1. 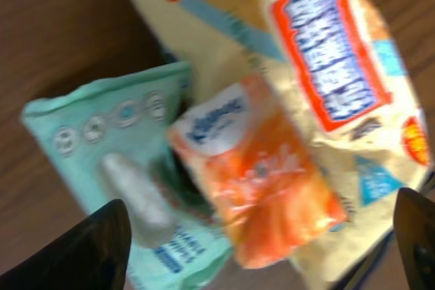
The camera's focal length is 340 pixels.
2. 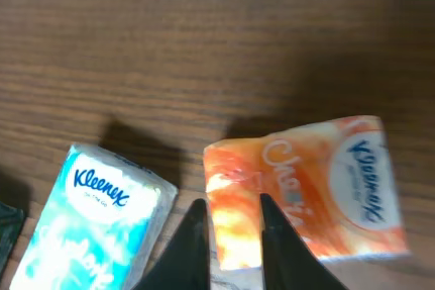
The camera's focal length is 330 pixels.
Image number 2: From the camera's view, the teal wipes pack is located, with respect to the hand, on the left.
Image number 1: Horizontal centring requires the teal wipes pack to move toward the right.
